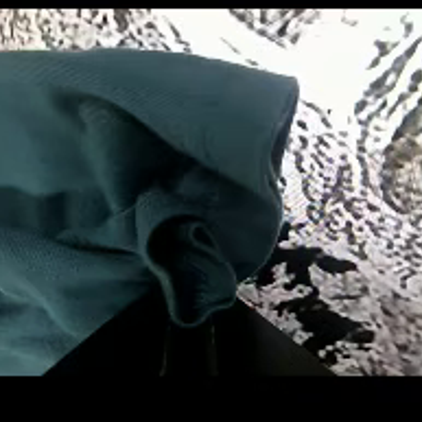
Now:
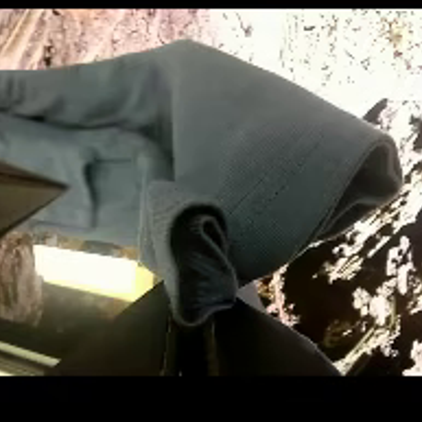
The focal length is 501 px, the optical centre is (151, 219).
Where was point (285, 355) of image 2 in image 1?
on the gripper
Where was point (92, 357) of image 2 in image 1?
on the gripper
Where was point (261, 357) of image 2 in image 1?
on the gripper
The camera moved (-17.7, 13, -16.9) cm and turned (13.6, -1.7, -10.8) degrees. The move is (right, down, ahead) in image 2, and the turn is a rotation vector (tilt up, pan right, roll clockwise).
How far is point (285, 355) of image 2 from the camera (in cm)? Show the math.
In image 1: it moves with the camera, so can't triangulate
Depth by eye ≈ 11.0 cm
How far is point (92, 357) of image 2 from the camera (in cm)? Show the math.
In image 1: it moves with the camera, so can't triangulate
Depth by eye ≈ 10.9 cm
